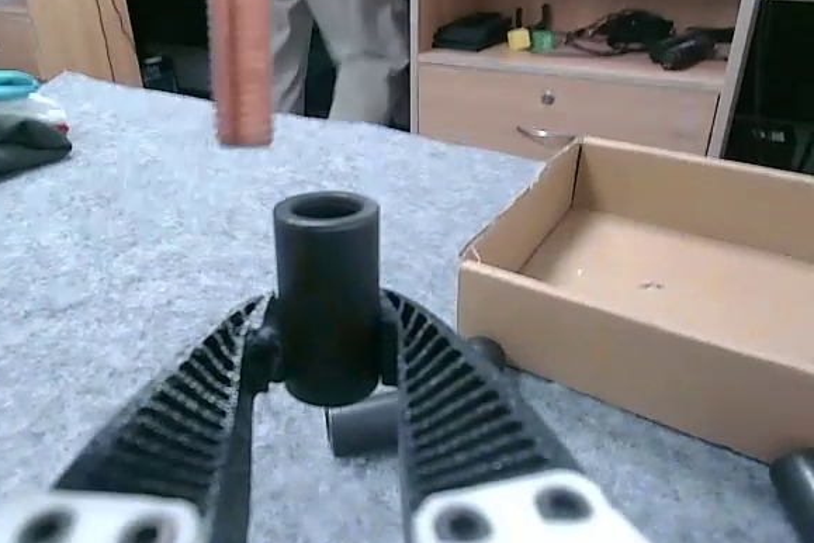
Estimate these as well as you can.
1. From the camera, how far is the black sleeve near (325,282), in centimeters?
11.3cm
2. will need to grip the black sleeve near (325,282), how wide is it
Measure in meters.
0.019m
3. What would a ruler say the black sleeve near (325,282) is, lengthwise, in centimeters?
4.1cm
